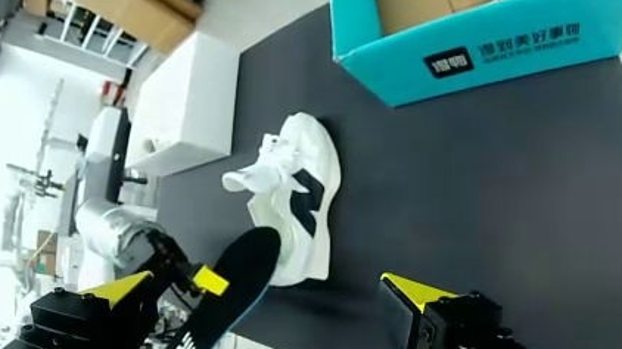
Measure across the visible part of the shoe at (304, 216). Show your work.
Real size: about 23.8 cm
Endpoints: (264, 135), (328, 266)
Apparent size = sqrt((328 - 264)^2 + (266 - 135)^2) = 146 px
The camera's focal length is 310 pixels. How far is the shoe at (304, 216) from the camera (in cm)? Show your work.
Depth = focal length * real size / apparent size = 310 * 23.8 / 146 = 50.5 cm
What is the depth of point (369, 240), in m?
0.44
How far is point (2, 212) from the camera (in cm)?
124.9
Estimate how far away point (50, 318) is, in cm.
7.2
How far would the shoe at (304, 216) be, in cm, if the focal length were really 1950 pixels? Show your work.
Depth = focal length * real size / apparent size = 1950 * 23.8 / 146 = 317.9 cm
